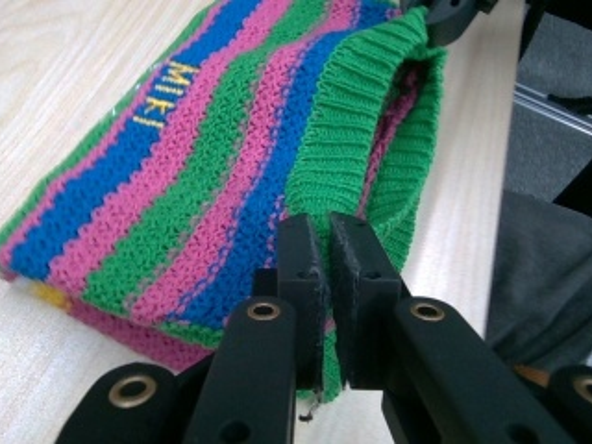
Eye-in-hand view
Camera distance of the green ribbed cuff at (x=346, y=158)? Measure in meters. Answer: 0.121 metres
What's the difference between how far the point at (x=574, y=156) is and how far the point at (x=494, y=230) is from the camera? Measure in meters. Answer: 1.037 metres
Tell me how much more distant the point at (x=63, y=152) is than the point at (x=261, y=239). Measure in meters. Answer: 0.062 metres
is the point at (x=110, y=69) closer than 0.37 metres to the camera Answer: Yes
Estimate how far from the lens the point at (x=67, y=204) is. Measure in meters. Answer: 0.116 metres
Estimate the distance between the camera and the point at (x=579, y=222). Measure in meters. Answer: 0.329 metres
